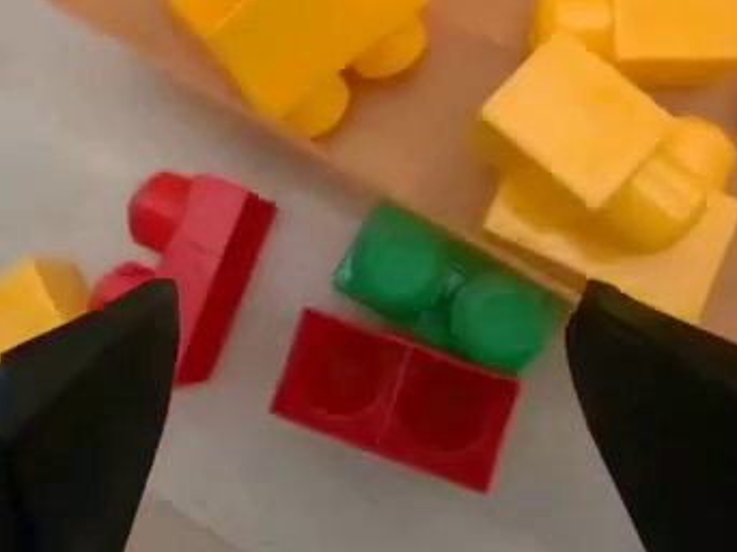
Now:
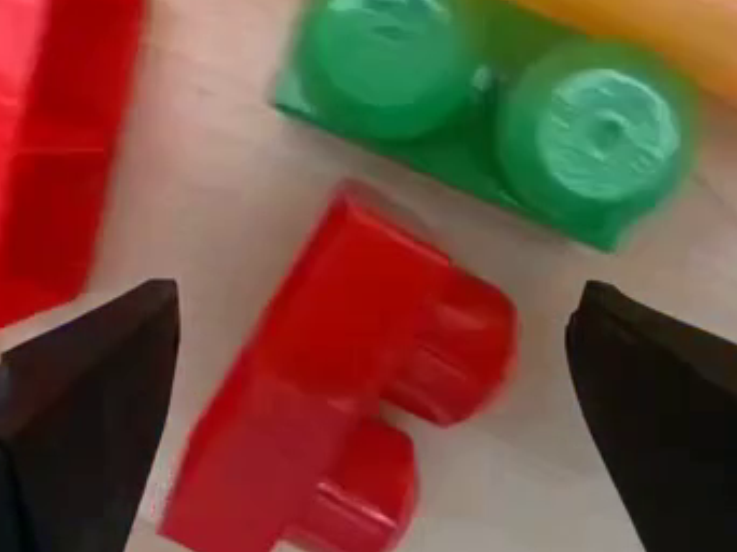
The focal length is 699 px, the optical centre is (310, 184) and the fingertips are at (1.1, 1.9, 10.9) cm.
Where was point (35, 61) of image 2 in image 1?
[227, 243]
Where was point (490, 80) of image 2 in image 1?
[457, 283]
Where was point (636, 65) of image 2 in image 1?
[523, 288]
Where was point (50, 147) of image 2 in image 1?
[225, 292]
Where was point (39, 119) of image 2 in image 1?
[224, 276]
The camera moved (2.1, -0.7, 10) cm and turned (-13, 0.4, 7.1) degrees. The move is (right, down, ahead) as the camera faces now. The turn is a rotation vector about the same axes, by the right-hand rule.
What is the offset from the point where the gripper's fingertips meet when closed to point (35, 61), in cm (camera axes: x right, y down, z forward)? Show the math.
Match in image 1: (227, 243)
Lens distortion: small
Without the rotation = (227, 243) rotated by (13, -0.4, -7.1) degrees = (220, 94)
Parallax in x = 220 - 35 = 185 px
Pixels from centre = 220 - 310 = -90 px
Depth = (focal length * move right - pixels from centre * move ahead) / parallax = (699 * 2.1 - (-90) * 10) / 185 = (1467.9 - (-900)) / 185 = 2367.9 / 185 = 12.8 cm
Right of the camera = (x - centre x) * depth / focal length = (35 - 310) * 12.8 / 699 = -5.0 cm
Down from the camera = (y - centre y) * depth / focal length = (61 - 184) * 12.8 / 699 = -2.3 cm
From the fingertips = (right, down, depth) - fingertips = (-5.0, -2.3, 12.8) - (1.1, 1.9, 10.9) = (-6.1, -4.2, 1.9) cm
Would closing now pinch that exact spot? no
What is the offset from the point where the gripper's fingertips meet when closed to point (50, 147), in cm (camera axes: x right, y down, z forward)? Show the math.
Match in image 1: (225, 292)
Lens distortion: small
Without the rotation = (225, 292) rotated by (13, -0.4, -7.1) degrees = (225, 143)
Parallax in x = 225 - 50 = 175 px
Pixels from centre = 225 - 310 = -85 px
Depth = (focal length * move right - pixels from centre * move ahead) / parallax = (699 * 2.1 - (-85) * 10) / 175 = (1467.9 - (-850)) / 175 = 2317.9 / 175 = 13.2 cm
Right of the camera = (x - centre x) * depth / focal length = (50 - 310) * 13.2 / 699 = -4.9 cm
Down from the camera = (y - centre y) * depth / focal length = (147 - 184) * 13.2 / 699 = -0.7 cm
From the fingertips = (right, down, depth) - fingertips = (-4.9, -0.7, 13.2) - (1.1, 1.9, 10.9) = (-6.0, -2.6, 2.3) cm
Would closing now pinch that exact spot? no
